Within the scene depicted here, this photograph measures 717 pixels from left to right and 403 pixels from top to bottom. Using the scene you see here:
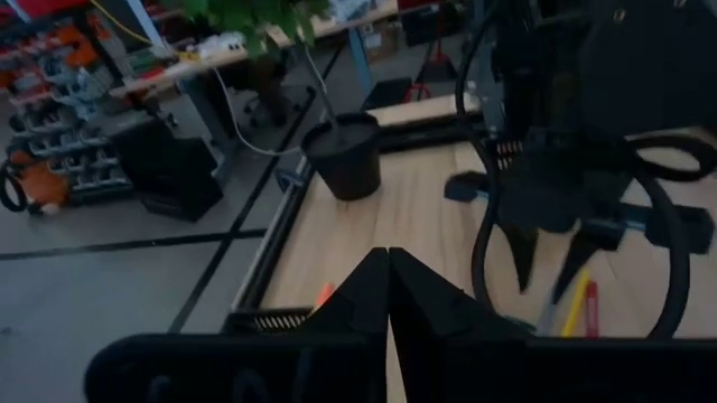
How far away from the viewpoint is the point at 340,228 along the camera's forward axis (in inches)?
20.35

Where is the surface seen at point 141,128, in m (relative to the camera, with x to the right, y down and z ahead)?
(-1.193, -0.420, 1.960)

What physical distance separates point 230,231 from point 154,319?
61.2 centimetres

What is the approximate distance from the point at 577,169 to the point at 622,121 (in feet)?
0.154

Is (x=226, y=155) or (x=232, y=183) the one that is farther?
(x=226, y=155)

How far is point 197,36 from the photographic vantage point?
9.014 feet

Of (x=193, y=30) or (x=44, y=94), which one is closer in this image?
(x=44, y=94)

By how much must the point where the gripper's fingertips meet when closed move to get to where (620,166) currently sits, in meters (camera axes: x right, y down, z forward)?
(0.152, -0.044, 0.116)

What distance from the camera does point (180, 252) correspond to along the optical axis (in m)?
2.091

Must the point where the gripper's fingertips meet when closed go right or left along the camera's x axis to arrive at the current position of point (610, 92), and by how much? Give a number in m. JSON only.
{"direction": "right", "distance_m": 0.117}

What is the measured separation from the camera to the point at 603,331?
1.024 feet

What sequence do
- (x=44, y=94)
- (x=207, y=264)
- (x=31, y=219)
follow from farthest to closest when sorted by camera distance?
1. (x=31, y=219)
2. (x=44, y=94)
3. (x=207, y=264)

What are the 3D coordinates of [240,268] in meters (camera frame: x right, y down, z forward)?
(-0.613, 0.320, 1.843)

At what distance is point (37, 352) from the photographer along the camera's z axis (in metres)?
1.752

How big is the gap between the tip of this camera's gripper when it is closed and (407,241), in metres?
0.358

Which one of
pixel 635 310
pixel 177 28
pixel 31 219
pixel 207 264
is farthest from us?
pixel 31 219

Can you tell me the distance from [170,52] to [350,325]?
2864 millimetres

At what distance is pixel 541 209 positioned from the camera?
231mm

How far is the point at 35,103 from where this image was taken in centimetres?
252.2

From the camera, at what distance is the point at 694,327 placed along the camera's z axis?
0.296m

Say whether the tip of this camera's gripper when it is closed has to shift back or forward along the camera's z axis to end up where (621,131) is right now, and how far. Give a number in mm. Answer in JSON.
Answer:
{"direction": "forward", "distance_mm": 76}

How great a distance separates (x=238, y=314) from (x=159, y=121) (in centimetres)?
201.7

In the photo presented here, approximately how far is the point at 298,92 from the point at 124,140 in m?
1.991

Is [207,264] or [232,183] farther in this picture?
[232,183]

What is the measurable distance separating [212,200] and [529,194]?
8.014 feet

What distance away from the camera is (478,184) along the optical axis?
1.017 feet

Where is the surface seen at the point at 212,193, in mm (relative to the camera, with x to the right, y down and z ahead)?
(-985, -80, 2400)
